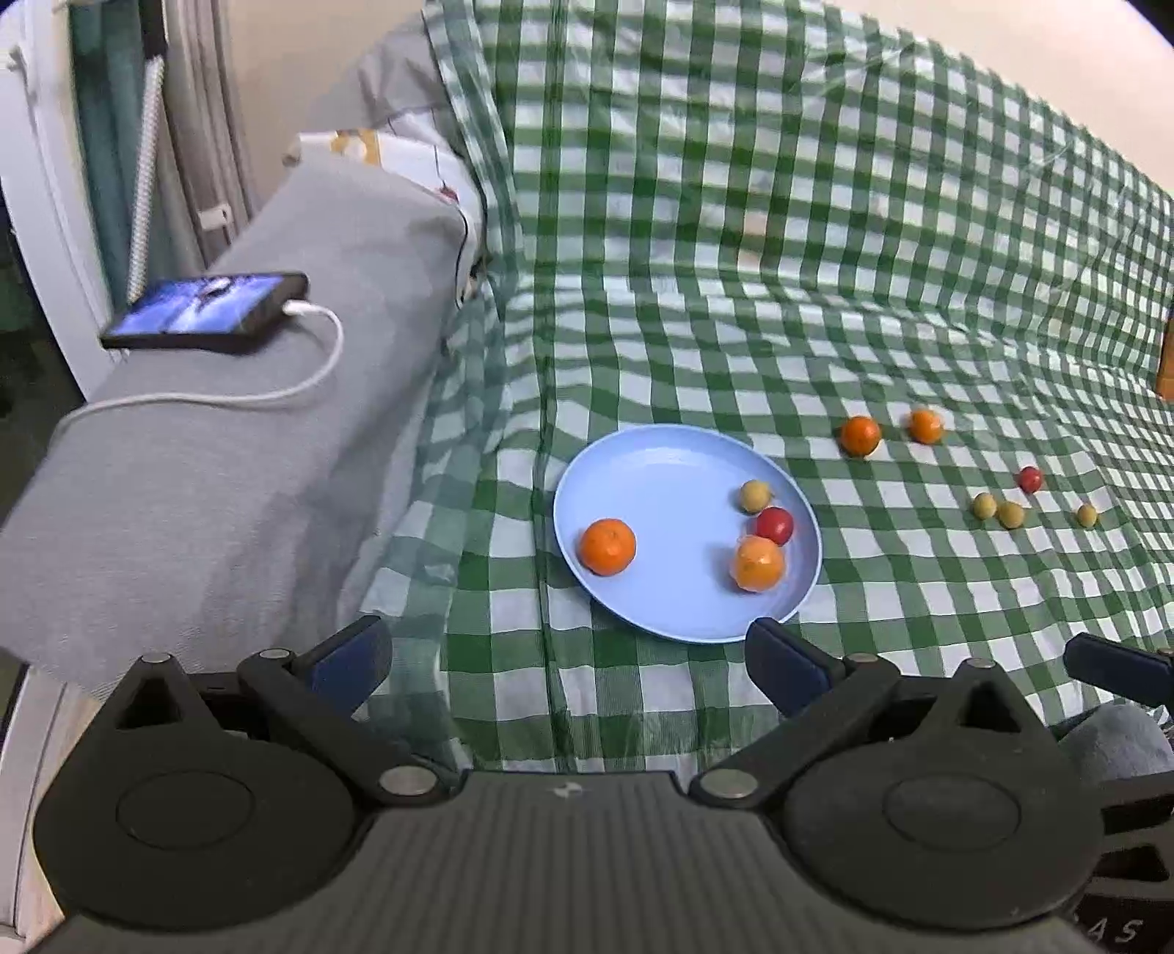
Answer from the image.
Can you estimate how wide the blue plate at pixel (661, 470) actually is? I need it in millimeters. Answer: About 193 millimeters.
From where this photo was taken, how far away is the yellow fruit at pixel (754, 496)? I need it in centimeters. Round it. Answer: About 40 centimeters.
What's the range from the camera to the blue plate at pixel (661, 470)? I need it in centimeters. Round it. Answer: About 43 centimeters.
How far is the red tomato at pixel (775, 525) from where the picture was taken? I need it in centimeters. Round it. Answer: About 38 centimeters.
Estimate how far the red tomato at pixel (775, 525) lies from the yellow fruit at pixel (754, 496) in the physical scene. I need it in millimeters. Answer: About 32 millimeters.
